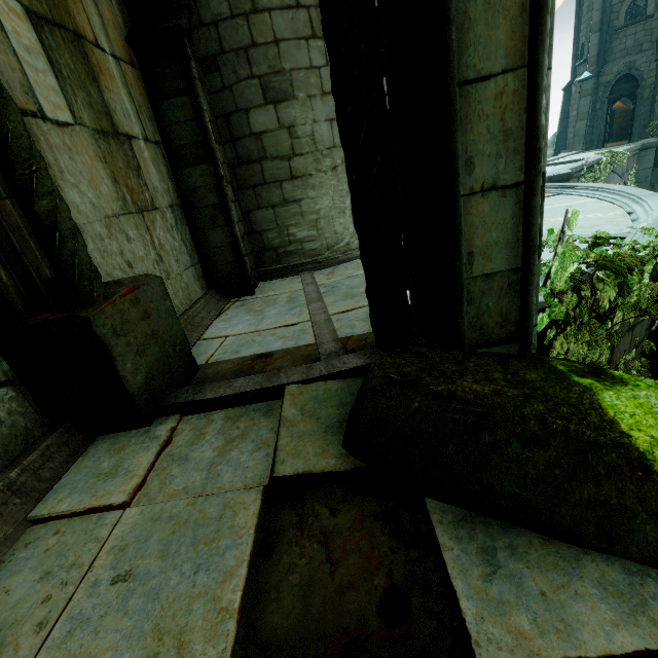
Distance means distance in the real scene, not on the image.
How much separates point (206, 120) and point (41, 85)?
2.29m

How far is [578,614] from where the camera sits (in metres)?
1.08

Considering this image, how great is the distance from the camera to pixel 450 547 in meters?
1.34

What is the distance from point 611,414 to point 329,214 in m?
5.64

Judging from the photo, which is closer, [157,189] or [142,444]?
[142,444]

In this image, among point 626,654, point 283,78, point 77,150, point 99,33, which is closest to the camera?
point 626,654

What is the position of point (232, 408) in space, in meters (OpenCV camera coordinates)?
(-0.74, 0.61, 2.52)

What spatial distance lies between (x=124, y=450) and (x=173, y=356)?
900mm

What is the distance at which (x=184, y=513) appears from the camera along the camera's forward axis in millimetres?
1681

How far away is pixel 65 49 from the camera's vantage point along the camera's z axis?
3.31 meters

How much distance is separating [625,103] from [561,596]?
31.1 m

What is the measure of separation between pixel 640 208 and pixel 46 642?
26.3ft

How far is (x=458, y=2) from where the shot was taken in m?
1.52

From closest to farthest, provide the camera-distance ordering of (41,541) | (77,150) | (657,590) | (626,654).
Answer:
(626,654) → (657,590) → (41,541) → (77,150)

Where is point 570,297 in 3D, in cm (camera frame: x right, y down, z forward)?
(192, -25, 262)

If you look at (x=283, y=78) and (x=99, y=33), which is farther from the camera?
(x=283, y=78)

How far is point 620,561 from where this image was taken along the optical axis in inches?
46.4

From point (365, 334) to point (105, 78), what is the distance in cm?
430

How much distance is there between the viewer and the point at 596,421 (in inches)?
54.7

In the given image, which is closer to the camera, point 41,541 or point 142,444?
point 41,541

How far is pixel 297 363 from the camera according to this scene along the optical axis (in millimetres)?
3043

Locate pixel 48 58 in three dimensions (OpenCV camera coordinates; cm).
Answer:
(-261, -253, 307)

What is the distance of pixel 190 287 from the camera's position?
16.5ft
